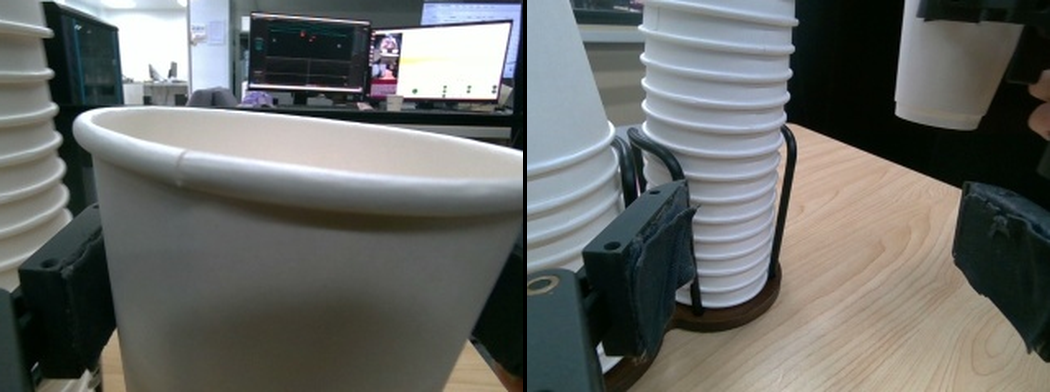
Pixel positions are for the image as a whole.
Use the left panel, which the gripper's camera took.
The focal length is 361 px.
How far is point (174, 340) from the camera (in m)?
0.060
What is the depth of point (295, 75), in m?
1.808
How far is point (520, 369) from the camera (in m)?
0.068
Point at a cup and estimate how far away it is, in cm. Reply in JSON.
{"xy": [308, 268], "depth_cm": 4.9}
